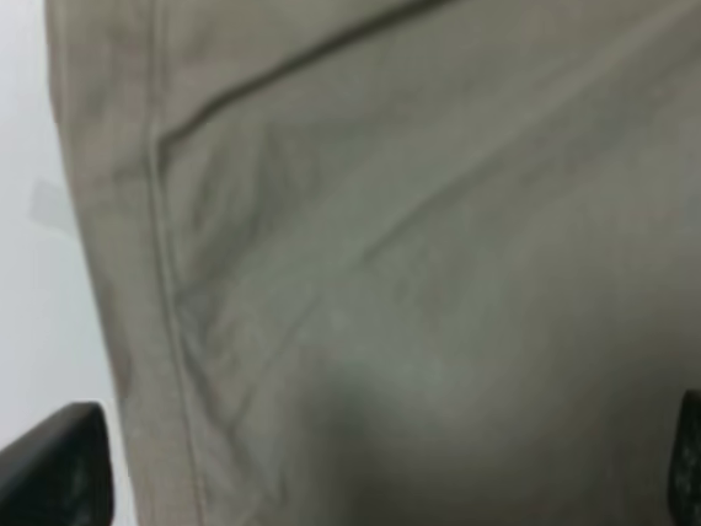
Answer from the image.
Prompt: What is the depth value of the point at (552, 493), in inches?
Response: 10.0in

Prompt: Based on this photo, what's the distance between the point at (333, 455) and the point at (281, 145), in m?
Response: 0.102m

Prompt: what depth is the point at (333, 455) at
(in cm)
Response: 24.5cm

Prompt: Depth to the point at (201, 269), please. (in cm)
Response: 22.5cm

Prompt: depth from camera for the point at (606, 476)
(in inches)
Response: 10.0in

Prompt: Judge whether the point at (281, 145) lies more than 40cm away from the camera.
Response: no

